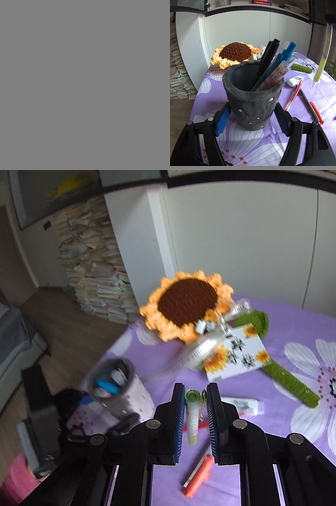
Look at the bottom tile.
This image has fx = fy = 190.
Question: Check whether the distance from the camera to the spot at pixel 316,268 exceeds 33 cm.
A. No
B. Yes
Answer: B

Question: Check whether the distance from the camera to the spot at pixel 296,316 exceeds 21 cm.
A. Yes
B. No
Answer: A

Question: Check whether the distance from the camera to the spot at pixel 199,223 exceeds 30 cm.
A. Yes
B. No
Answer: A

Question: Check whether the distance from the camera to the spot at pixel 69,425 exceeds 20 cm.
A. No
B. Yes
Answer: B

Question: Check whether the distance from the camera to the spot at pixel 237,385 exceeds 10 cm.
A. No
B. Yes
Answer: B

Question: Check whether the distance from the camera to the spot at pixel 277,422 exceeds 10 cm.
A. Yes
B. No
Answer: A

